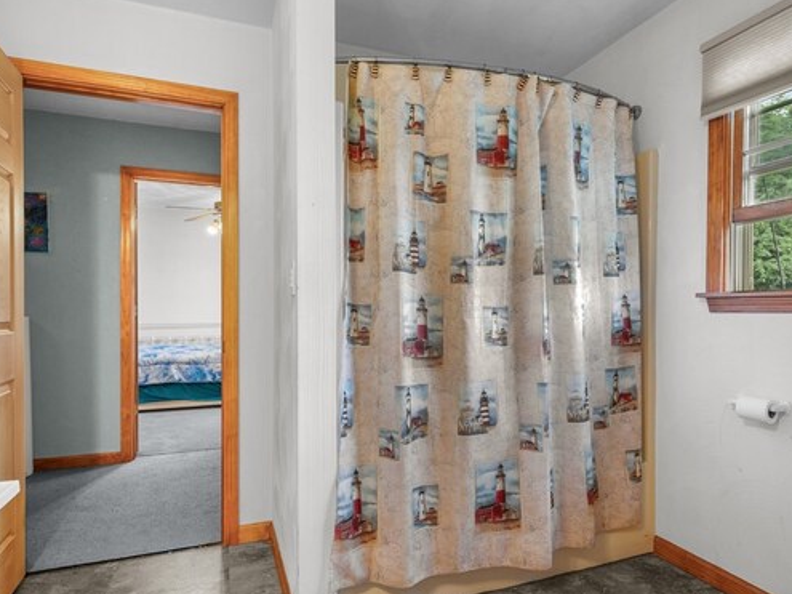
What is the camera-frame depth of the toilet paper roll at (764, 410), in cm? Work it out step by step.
Edges: (732, 402), (789, 412)
Real size across the view ~ 21.5 cm
Size in the image = sqrt((789 - 732)**2 + (412 - 402)**2) = 58 px
Focal length ~ 500 px
Distance = focal length * real size / size in the image = 500 * 21.5 / 58 = 185.3 cm
